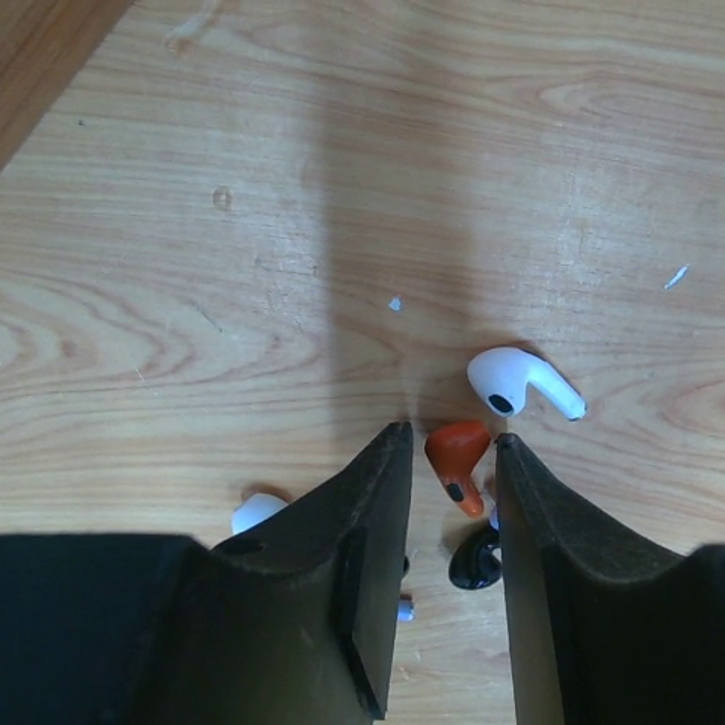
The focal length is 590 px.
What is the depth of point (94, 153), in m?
0.112
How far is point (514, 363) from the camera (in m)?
0.134
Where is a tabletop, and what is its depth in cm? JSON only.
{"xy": [639, 182], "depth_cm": 12.3}
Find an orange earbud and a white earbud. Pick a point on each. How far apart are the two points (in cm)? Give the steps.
Orange earbud: pixel (456, 458), depth ≈ 14.6 cm
White earbud: pixel (518, 382), depth ≈ 13.3 cm
Difference across the image ≈ 2.3 cm
Depth difference = 14.6 - 13.3 = 1.3 cm
Total distance = √(difference across the image² + depth difference²) = √(2.3² + 1.3²) = 2.6 cm
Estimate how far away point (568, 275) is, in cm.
13.2
